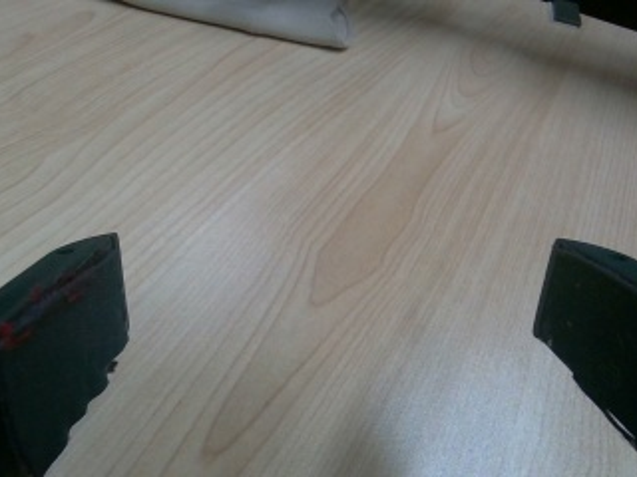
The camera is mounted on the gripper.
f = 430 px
The pale glove cuff seen at (267, 20) appears at a camera distance of 10.7 inches.
Along the camera's viewing axis, pixel (164, 42) is 9.8 inches out.
distance from pixel (407, 412) to the pale glove cuff seen at (267, 20) is roughly 9.5 inches
Between pixel (373, 460) and pixel (480, 287), the one that comes first in depth is pixel (373, 460).
A straight line from pixel (480, 287) to pixel (96, 179) would be 6.3 inches long.
In this image, the depth of pixel (552, 84) is roughly 11.1 inches.
The range from the camera to pixel (96, 179) is 6.9 inches.
The real-world distance between pixel (552, 84) and pixel (164, 42) is approximately 9.5 inches.
